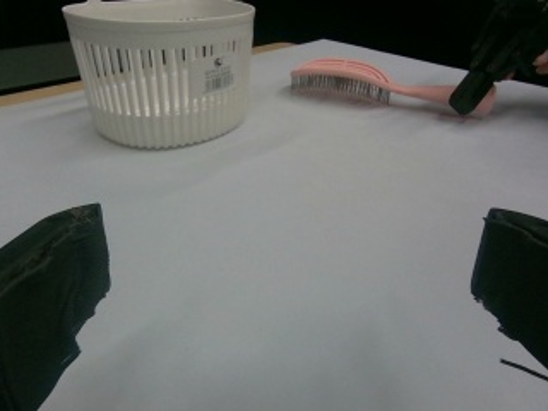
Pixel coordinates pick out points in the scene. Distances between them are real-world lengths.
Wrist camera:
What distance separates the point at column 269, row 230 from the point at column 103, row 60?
roughly 7.0 in

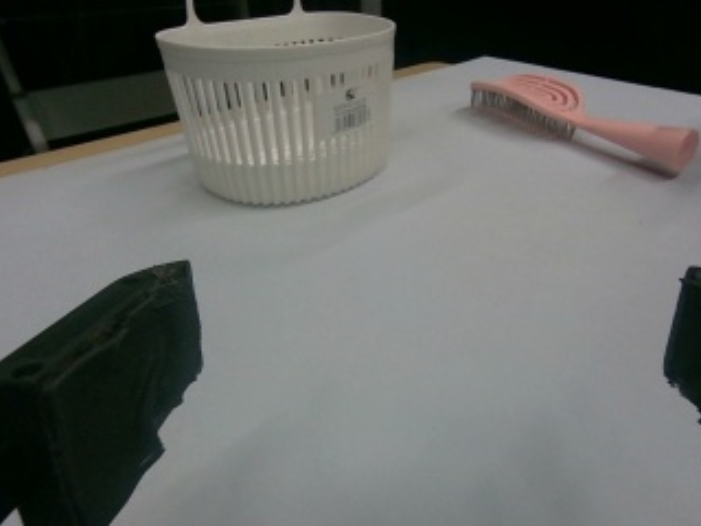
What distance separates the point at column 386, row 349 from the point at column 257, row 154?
roughly 6.4 in

